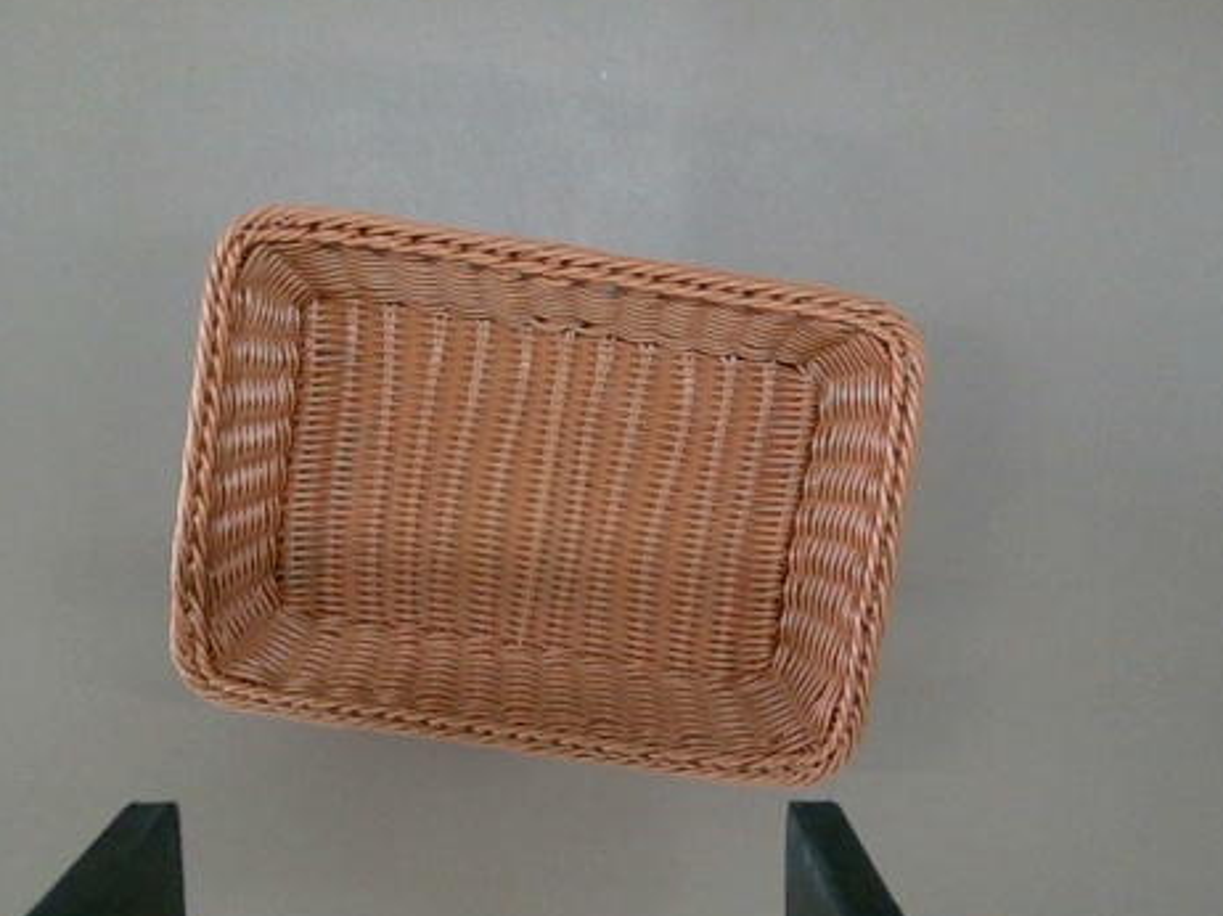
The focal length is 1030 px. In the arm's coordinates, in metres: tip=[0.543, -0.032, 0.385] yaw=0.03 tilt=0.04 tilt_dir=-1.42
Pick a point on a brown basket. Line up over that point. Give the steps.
Brown basket: at (528, 493)
Going straight down, the gripper lands at: (529, 459)
Error right in the image ~ -0.002 m
Error up in the image ~ -0.019 m
Image right, in the arm's axes = (cos(yaw), sin(yaw)) = (cos(0.03), sin(0.03)) = (1.000, 0.030)
Image up, in the arm's axes = (-sin(yaw), cos(yaw)) = (-0.030, 1.000)
Move = error right * image right + error up * image up = -0.002 * (1.000, 0.030) + (-0.019) * (-0.030, 1.000) = (-0.001, -0.019) m
Target = tip + move = (0.543, -0.032) + (-0.001, -0.019) = (0.542, -0.051) m
Length of the move = sqrt((-0.001)**2 + (-0.019)**2) = 0.019 m
Lined up already (within 0.02 m)? 0.019 < 0.02, so yes
